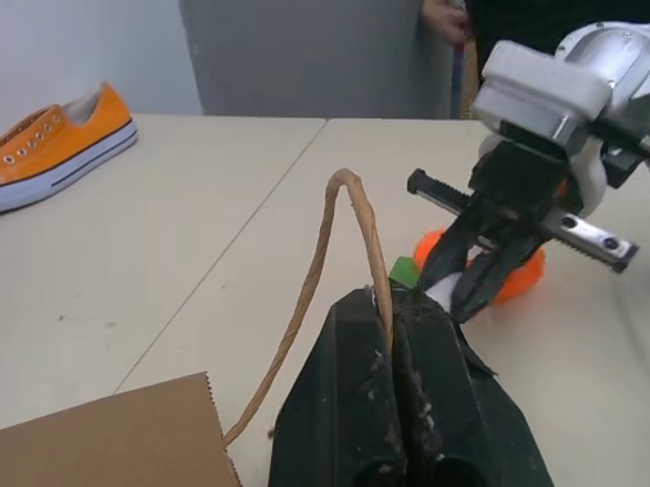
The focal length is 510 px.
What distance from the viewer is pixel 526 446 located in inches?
2.33

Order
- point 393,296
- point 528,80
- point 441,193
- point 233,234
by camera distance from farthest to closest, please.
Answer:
point 233,234 > point 441,193 > point 528,80 > point 393,296

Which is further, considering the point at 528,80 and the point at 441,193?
the point at 441,193

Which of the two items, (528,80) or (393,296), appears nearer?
(393,296)

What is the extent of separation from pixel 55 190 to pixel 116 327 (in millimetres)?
314

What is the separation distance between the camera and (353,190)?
9.8cm

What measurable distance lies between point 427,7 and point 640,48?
2.921ft

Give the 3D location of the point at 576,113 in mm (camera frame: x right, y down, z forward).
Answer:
(102, -53, 205)

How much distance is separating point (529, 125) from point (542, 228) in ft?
0.175

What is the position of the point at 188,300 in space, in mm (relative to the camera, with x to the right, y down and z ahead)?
(-114, 48, 434)

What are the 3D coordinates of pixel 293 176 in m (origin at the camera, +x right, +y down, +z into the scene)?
(-0.035, -0.078, 0.606)

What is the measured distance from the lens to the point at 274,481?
5.9 cm

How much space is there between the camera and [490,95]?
21.8cm

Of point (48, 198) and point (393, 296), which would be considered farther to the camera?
point (48, 198)

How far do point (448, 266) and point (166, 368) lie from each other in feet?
0.724

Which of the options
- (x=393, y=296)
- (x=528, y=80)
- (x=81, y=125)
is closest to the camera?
(x=393, y=296)

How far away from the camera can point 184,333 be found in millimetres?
398

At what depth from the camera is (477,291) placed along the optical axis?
0.823 ft

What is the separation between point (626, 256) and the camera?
0.241 metres

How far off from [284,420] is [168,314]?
1.239 feet

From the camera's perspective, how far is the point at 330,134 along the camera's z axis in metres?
0.703

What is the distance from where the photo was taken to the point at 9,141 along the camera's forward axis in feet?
2.085
